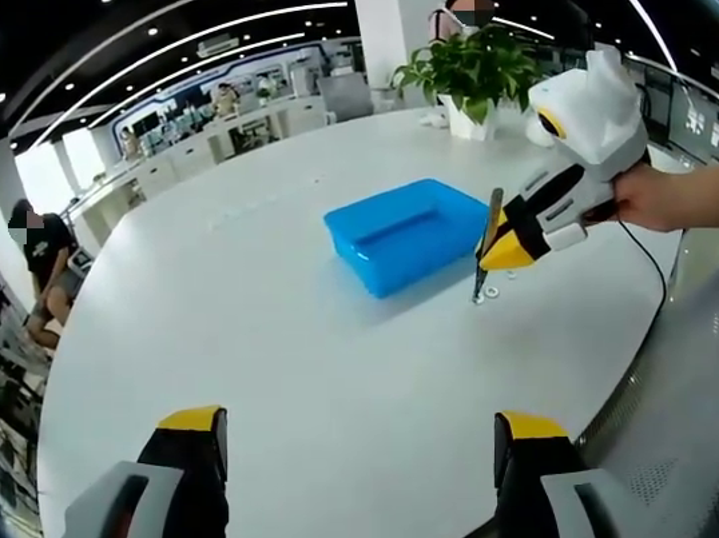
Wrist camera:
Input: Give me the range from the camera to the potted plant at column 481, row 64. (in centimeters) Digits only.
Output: 47.5
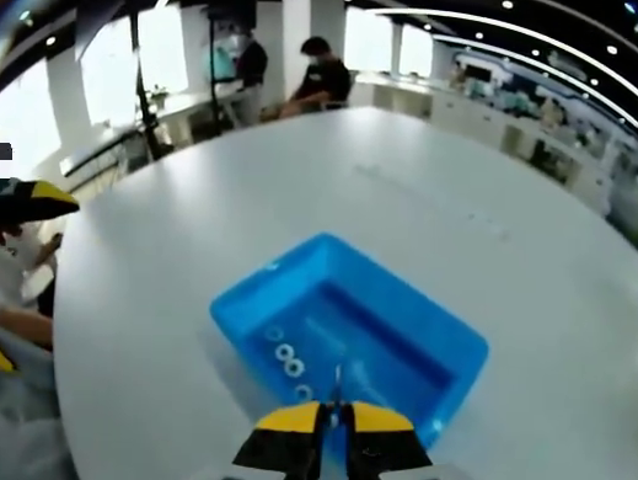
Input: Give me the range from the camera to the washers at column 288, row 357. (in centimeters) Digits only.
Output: 19.1
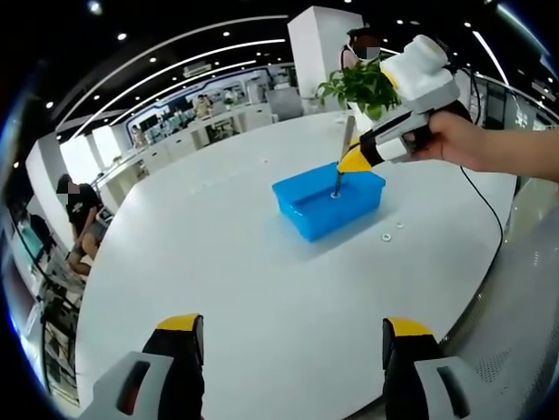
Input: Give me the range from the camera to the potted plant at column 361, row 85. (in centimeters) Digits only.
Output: 52.3
